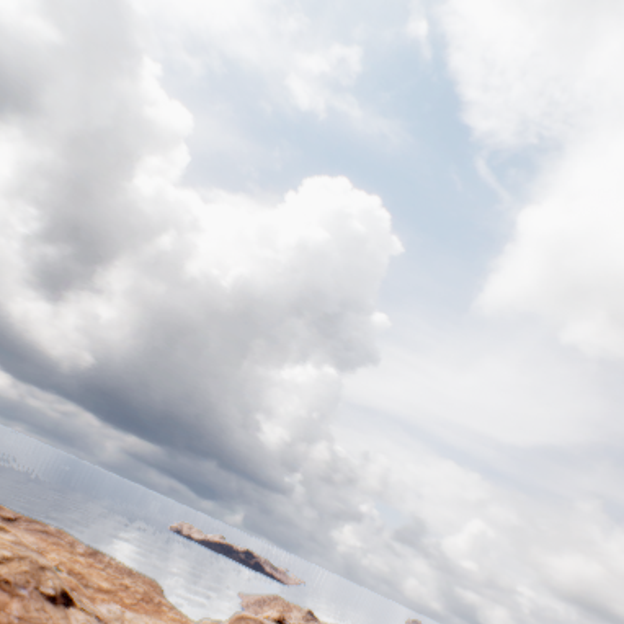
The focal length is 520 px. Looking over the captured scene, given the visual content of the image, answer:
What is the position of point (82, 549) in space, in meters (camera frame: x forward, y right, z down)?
(51.89, -23.82, 24.74)

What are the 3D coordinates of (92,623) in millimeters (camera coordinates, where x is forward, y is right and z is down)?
(29847, -13177, 18668)

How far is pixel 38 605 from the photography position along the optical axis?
2689cm

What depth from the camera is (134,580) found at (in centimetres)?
5203

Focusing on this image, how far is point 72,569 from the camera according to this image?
46.2 meters

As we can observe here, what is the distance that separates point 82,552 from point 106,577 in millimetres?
4138

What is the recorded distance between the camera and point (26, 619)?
25.3 metres

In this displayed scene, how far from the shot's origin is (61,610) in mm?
28395

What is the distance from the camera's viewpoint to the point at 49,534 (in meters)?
50.6

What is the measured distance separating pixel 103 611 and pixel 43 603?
55.2 ft

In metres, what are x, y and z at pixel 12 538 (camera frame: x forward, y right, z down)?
(32.21, -19.39, 14.71)

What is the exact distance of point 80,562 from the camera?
48792 mm

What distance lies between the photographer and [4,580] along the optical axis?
1026 inches

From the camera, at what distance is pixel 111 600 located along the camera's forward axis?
44921 mm
